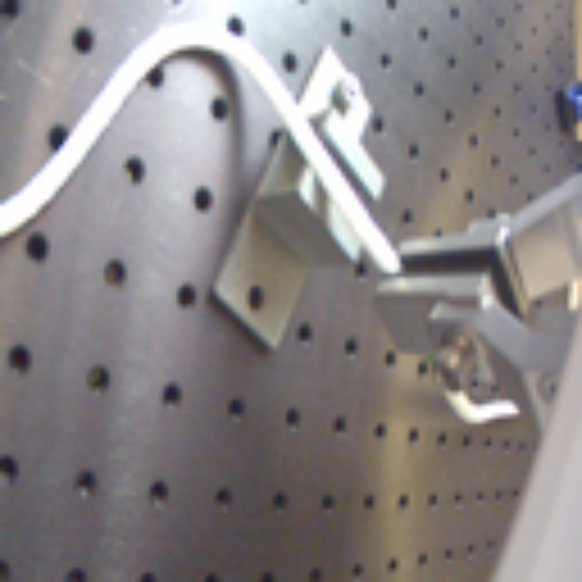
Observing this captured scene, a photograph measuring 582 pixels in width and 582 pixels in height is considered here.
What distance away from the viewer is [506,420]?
0.927ft

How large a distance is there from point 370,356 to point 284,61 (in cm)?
10.0

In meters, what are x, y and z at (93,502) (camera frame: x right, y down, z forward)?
(-0.063, 0.049, 0.134)

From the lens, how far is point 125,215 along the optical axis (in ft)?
0.457

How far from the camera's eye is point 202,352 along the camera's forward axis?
15.7 cm

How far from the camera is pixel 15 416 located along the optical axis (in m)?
0.120

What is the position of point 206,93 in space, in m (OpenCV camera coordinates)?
(-0.030, -0.051, 0.154)

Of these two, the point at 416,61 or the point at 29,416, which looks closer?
the point at 29,416

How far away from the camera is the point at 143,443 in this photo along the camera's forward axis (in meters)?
0.145

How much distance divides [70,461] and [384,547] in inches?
5.89

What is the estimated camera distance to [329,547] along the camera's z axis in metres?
0.194

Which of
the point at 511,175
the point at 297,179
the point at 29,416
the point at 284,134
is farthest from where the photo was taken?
the point at 511,175

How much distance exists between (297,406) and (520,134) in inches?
8.37

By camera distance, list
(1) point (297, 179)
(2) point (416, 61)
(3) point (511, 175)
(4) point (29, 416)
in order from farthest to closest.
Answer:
(3) point (511, 175) → (2) point (416, 61) → (1) point (297, 179) → (4) point (29, 416)

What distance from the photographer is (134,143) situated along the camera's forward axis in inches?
5.51

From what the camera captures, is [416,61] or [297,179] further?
[416,61]

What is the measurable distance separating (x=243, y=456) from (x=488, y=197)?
182mm

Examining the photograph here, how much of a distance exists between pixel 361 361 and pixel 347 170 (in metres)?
0.068

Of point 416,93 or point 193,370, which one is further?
point 416,93

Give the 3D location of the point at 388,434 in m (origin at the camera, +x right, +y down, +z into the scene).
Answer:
(0.043, 0.048, 0.214)

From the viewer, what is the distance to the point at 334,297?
191 millimetres

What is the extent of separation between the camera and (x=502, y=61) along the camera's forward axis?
0.271 meters

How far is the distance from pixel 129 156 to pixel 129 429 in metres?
0.064
